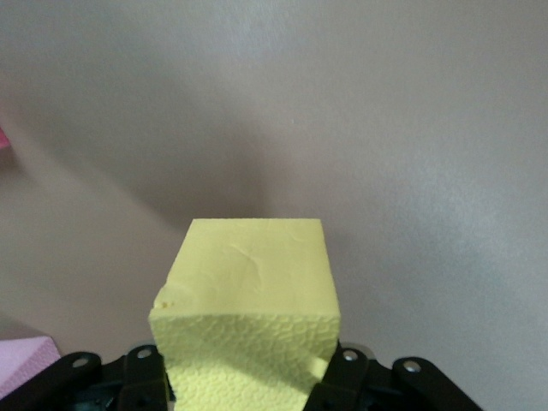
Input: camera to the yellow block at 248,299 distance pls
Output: 0.106 meters
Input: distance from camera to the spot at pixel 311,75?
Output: 0.197 meters
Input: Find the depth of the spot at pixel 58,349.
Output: 0.286 meters
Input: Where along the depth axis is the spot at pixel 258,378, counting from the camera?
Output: 0.112 meters
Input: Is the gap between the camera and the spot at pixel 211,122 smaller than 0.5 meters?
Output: Yes
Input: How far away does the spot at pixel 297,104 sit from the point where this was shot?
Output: 0.204 meters
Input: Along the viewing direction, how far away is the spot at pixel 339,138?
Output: 0.209 meters
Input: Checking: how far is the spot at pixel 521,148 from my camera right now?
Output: 0.203 meters
